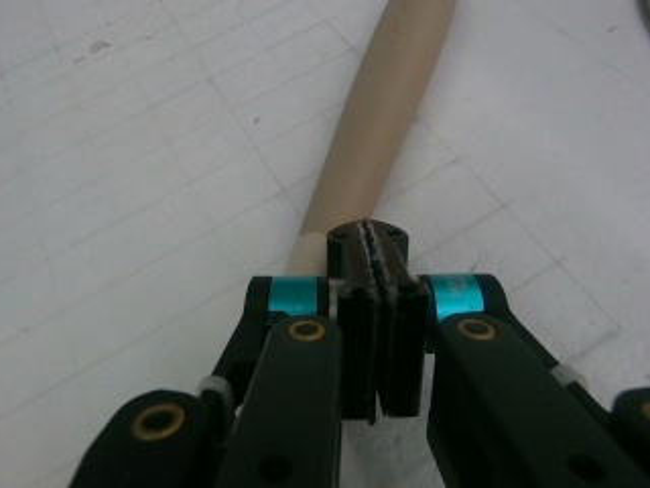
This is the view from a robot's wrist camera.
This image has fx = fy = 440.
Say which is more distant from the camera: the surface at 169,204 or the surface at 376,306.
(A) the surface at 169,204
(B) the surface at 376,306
A
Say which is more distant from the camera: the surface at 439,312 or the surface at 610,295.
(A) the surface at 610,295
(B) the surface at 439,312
A
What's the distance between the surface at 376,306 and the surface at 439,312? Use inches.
0.5 in
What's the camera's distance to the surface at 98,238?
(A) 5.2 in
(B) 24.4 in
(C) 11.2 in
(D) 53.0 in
A
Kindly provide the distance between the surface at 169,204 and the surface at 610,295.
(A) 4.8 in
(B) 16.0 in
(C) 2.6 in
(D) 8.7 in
A
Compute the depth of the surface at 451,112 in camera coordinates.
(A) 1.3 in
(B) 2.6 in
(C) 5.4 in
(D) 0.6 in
C
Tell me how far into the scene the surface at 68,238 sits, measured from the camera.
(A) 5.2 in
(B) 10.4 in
A
